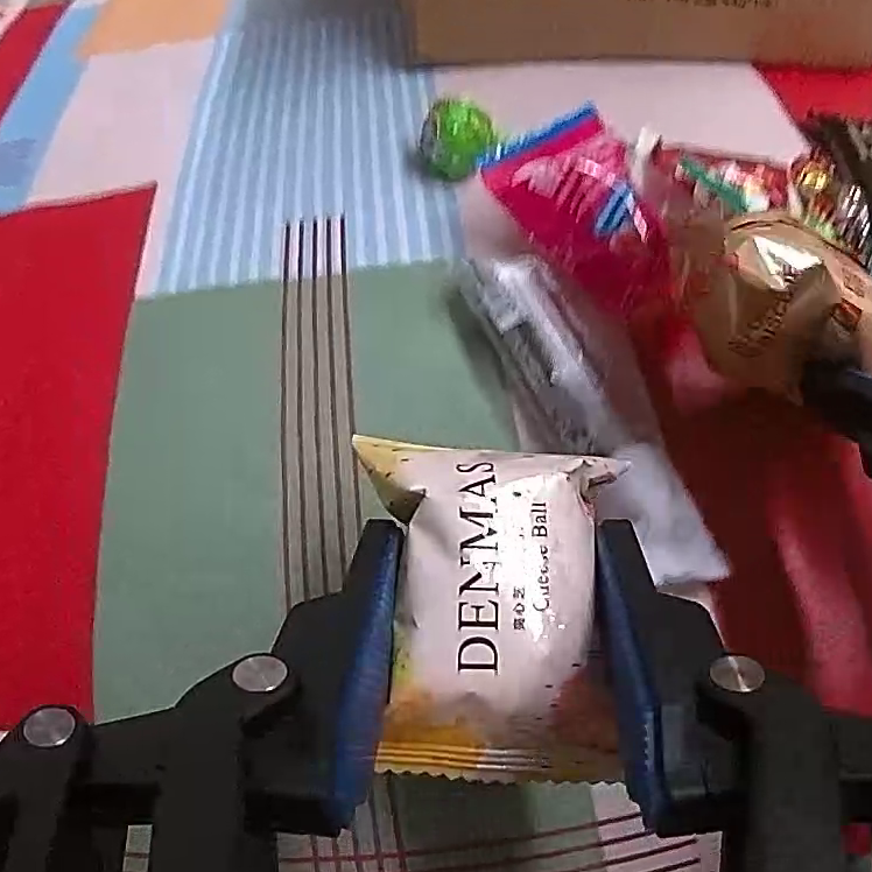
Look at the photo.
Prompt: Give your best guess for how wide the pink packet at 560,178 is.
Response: 31 mm.

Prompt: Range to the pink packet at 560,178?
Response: 192 mm.

